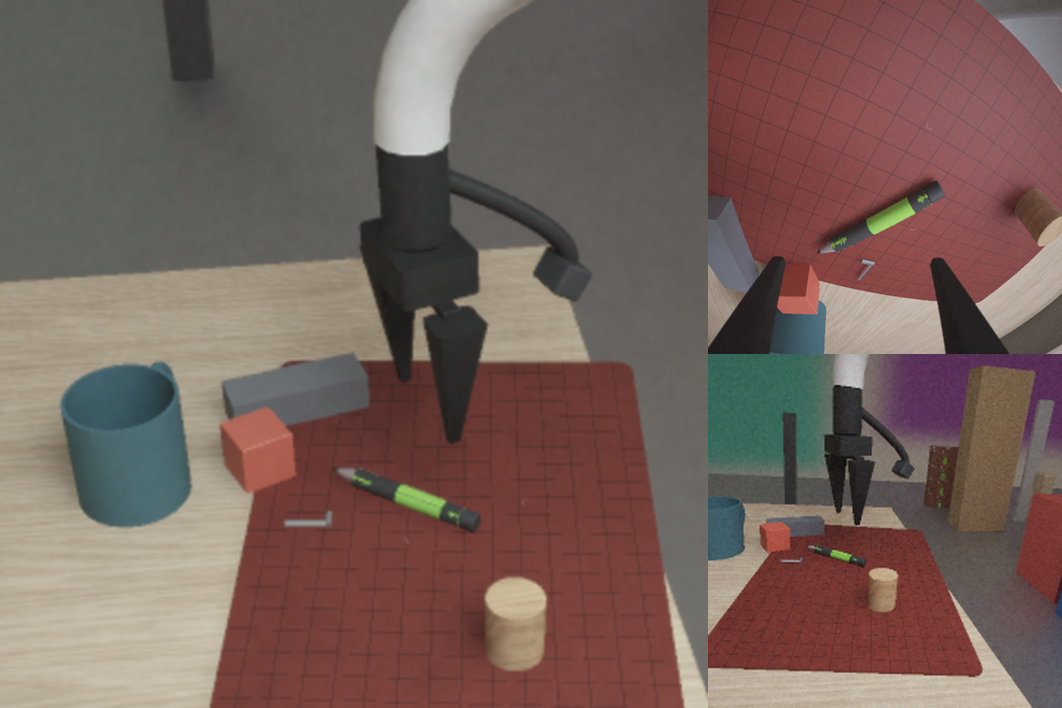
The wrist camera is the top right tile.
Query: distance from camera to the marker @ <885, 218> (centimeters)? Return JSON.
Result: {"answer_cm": 16.2}
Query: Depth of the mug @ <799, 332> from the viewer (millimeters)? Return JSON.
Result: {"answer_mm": 192}
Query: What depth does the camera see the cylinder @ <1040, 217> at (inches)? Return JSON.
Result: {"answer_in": 6.4}
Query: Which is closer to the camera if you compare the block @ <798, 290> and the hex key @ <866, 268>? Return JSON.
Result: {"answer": "block"}
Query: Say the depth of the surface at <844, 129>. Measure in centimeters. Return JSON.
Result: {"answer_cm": 13.5}
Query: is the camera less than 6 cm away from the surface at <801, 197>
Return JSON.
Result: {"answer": false}
